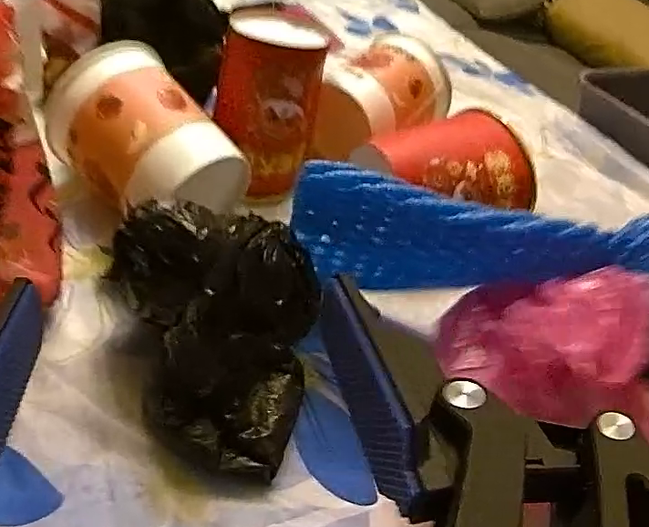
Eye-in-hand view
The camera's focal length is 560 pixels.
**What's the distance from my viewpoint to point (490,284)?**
19.3 centimetres

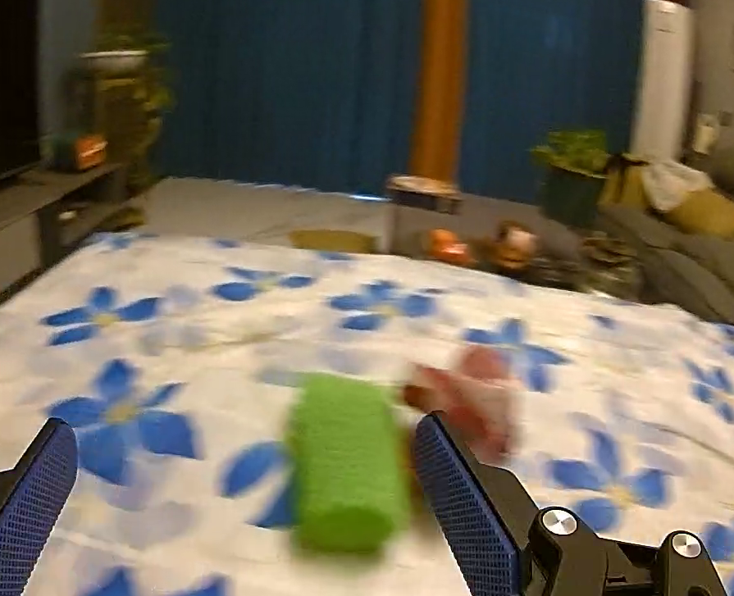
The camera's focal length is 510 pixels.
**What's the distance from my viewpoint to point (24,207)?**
127.3 centimetres

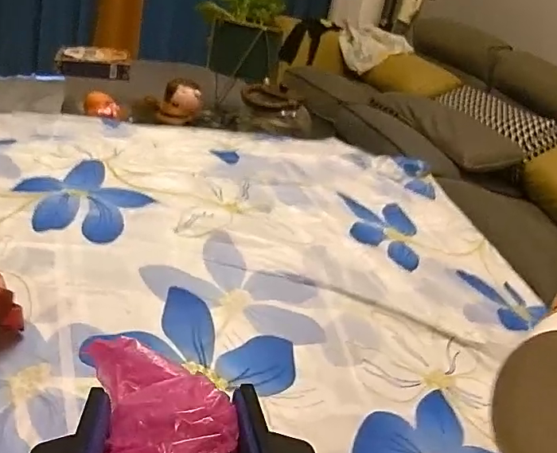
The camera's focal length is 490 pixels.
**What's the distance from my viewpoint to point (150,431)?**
9.9 centimetres

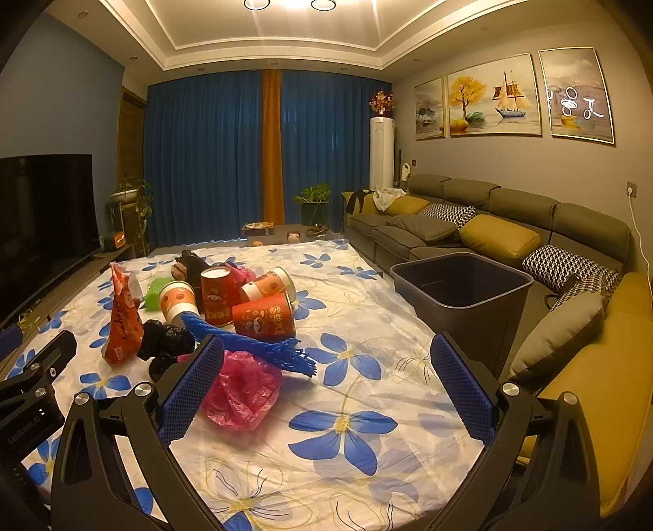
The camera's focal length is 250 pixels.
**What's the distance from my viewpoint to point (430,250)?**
157.9 centimetres

